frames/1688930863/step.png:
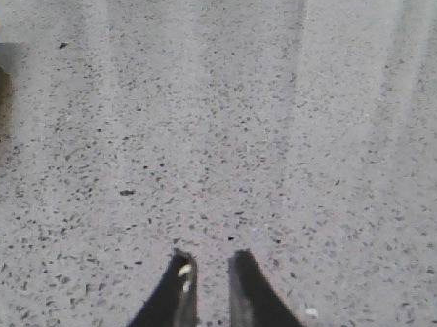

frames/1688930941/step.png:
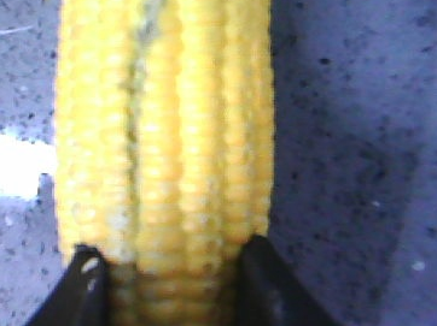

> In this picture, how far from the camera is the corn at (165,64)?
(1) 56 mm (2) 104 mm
(2) 104 mm
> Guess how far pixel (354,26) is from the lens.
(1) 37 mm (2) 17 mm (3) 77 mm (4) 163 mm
(4) 163 mm
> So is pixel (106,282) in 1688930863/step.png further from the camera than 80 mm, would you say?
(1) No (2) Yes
(2) Yes
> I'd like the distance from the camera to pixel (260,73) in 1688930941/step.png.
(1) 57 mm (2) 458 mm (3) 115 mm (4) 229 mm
(3) 115 mm
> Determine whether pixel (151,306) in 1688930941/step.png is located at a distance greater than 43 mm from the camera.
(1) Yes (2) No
(1) Yes
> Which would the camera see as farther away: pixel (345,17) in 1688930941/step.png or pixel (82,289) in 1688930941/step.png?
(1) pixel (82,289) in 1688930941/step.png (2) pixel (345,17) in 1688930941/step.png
(2) pixel (345,17) in 1688930941/step.png
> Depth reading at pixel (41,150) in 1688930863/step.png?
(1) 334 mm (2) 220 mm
(2) 220 mm
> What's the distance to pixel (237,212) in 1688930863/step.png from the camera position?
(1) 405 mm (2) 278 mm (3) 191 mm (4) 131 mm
(3) 191 mm
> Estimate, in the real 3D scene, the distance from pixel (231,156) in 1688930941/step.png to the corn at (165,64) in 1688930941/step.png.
21 mm
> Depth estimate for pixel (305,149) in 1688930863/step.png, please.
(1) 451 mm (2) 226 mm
(2) 226 mm
